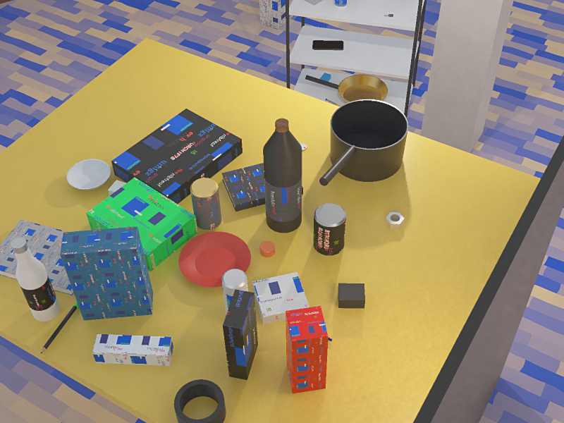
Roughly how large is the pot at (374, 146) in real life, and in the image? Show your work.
True size ≈ 18.9 cm
Edge pixels: (330, 139), (403, 152)
Size in the image = √((403 − 330)² + (152 − 139)²) = 74 px
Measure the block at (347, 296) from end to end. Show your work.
True size ≈ 5.7 cm
Edge pixels: (338, 296), (364, 296)
Size in the image = 364 − 338 = 26 px
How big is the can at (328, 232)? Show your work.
True size ≈ 12.5 cm
Edge pixels: (328, 255), (330, 203)
Size in the image = √((330 − 328)² + (255 − 203)²) = 52 px
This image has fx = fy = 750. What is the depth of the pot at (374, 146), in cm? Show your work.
Depth = focal length × true size ÷ size in the image = 750 × 18.9 ÷ 74 = 191.6 cm
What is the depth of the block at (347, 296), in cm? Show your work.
Depth = focal length × true size ÷ size in the image = 750 × 5.7 ÷ 26 = 164.4 cm
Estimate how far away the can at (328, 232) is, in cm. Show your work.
Depth = focal length × true size ÷ size in the image = 750 × 12.5 ÷ 52 = 180.3 cm
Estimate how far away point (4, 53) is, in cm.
396.7
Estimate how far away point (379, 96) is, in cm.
363.6
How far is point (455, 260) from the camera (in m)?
1.749
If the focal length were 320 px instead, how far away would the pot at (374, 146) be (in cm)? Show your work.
Depth = focal length × true size ÷ size in the image = 320 × 18.9 ÷ 74 = 81.7 cm
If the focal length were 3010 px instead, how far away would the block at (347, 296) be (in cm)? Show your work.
Depth = focal length × true size ÷ size in the image = 3010 × 5.7 ÷ 26 = 659.9 cm
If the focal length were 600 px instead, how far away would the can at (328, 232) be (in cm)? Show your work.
Depth = focal length × true size ÷ size in the image = 600 × 12.5 ÷ 52 = 144.2 cm
